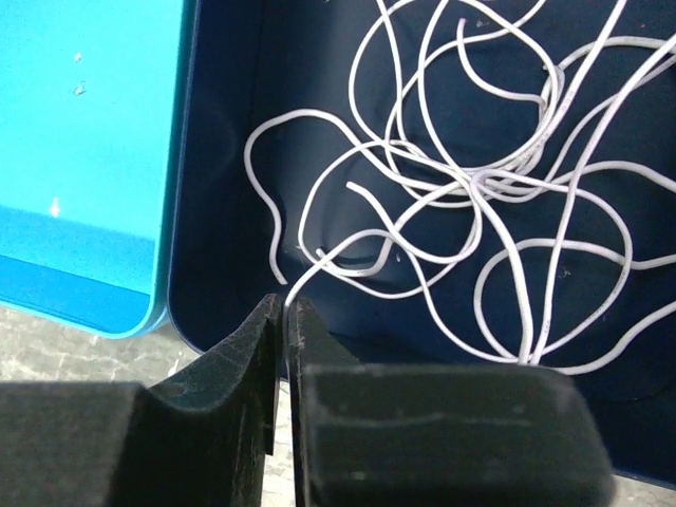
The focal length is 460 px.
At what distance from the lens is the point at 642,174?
16.1cm

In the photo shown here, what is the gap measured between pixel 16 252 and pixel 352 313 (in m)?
0.19

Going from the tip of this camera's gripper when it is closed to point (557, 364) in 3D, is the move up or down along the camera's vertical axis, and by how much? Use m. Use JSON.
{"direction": "down", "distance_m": 0.026}

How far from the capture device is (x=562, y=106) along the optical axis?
167 millimetres

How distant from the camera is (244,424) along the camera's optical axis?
6.0 cm

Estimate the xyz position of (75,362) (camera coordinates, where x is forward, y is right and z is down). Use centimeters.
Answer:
(24.3, -14.6, 6.1)

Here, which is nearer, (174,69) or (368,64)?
(174,69)

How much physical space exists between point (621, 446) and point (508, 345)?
0.05 m

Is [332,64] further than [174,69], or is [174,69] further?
[332,64]

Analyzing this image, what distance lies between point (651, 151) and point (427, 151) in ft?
0.25

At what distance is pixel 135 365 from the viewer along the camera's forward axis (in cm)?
23.4

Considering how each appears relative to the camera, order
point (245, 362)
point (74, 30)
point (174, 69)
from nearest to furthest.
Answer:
point (245, 362)
point (174, 69)
point (74, 30)

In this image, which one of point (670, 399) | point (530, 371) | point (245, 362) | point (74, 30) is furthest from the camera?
point (74, 30)

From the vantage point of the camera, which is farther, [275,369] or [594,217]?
[594,217]

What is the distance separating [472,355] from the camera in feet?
0.63

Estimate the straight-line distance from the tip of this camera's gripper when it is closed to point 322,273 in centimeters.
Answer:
5.5

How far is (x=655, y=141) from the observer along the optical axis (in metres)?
0.17

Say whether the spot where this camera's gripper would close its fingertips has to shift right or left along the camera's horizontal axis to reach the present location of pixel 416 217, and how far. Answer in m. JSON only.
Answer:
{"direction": "right", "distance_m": 0.048}

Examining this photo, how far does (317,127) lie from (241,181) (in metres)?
0.04

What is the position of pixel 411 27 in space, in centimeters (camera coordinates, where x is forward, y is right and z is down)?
(17.9, 2.8, -8.8)

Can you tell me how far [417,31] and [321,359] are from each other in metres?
0.14

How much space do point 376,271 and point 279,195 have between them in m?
0.05

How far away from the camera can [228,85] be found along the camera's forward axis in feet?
0.56

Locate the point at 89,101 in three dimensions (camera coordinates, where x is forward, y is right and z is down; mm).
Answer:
(215, -122, -75)

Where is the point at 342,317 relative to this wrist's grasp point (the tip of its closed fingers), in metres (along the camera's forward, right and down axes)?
(0.054, 0.018, 0.010)

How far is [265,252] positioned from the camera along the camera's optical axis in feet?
0.67

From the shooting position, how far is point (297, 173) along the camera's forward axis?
197mm
